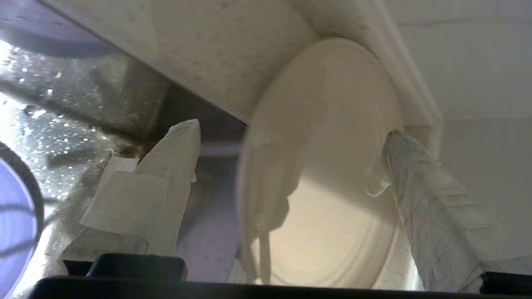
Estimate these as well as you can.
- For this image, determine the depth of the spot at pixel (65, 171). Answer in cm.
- 27.8 cm
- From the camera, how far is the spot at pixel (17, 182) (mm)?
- 246 mm
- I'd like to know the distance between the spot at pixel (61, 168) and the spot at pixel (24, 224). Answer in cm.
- 5.9 cm
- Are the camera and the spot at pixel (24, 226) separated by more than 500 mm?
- no
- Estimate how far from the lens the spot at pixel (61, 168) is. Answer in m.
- 0.276 m
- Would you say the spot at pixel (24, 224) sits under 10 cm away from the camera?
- no
